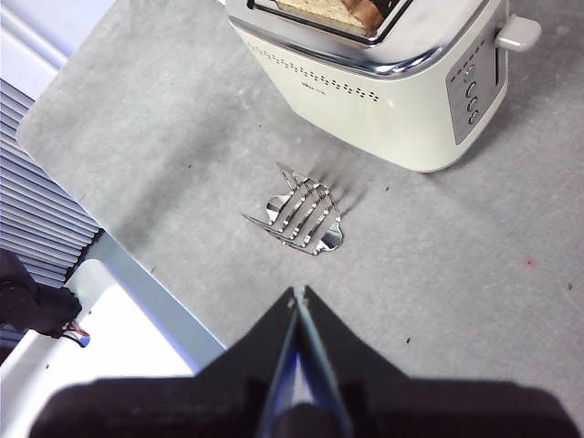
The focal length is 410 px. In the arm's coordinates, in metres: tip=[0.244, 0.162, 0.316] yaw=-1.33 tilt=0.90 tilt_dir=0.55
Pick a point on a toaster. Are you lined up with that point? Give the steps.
Toaster: pixel (408, 90)
Spot straight below the gripper: (415, 394)
Offset right in the image: about 0.036 m
Offset up in the image: about 0.201 m
Image right, in the arm's axes = (cos(yaw), sin(yaw)) = (cos(-1.33), sin(-1.33)) = (0.238, -0.971)
Image up, in the arm's axes = (-sin(yaw), cos(yaw)) = (0.971, 0.238)
Move = offset right * image right + offset up * image up = 0.036 * (0.238, -0.971) + 0.201 * (0.971, 0.238) = (0.204, 0.013) m
New position = tip + move = (0.244, 0.162) + (0.204, 0.013) = (0.448, 0.175) m
Distance to move = sqrt(0.204^2 + 0.013^2) = 0.204 m
Lined up (within 0.02 m)? 0.204 >= 0.02, so no
